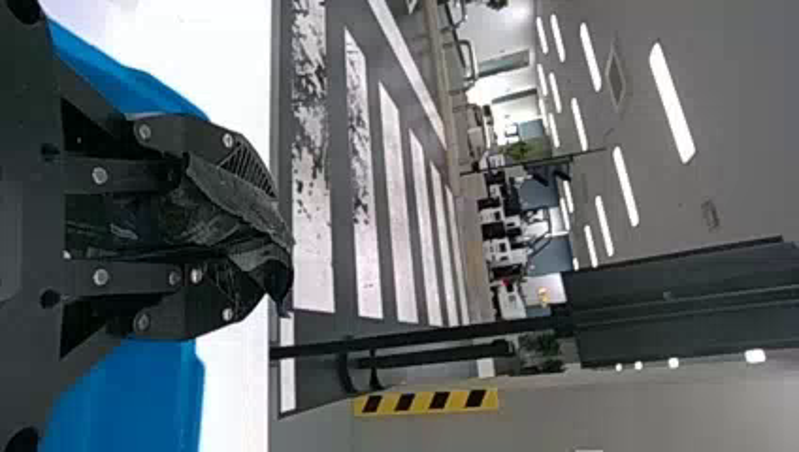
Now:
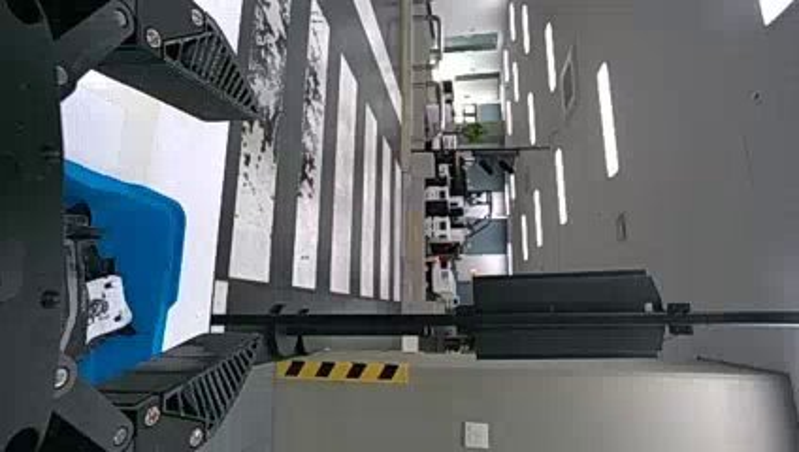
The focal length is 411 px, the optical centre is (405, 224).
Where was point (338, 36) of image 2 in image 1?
[374, 66]
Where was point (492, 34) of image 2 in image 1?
[523, 52]
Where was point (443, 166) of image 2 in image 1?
[494, 187]
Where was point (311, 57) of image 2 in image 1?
[351, 85]
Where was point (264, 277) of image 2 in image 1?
[330, 307]
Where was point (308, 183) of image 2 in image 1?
[362, 209]
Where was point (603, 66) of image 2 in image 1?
[656, 48]
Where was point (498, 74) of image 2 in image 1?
[535, 90]
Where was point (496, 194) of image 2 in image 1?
[553, 210]
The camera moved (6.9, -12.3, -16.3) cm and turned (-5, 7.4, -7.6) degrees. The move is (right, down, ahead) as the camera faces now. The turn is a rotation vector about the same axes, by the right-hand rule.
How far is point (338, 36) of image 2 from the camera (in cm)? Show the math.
Match in image 1: (374, 66)
Lens distortion: small
Corrected for the turn = (374, 66) rotated by (5, -7.4, 7.6) degrees = (343, 14)
Parallax in y = 14 - 36 = -22 px
Pixels from centre = 14 - 224 = -210 px
Depth = (focal length * move down - pixels from centre * move ahead) / parallax = (411 * (-12.3) - (-210) * (-16.3)) / (-22) = (-5055.3 - 3423) / (-22) = -8478.3 / (-22) = 385.4 cm
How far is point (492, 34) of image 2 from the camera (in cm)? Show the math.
Match in image 1: (523, 52)
Lens distortion: small
Corrected for the turn = (523, 52) rotated by (5, -7.4, 7.6) degrees = (495, 29)
Parallax in y = 29 - 34 = -5 px, too small to triangulate
Depth ≈ 900.2 cm
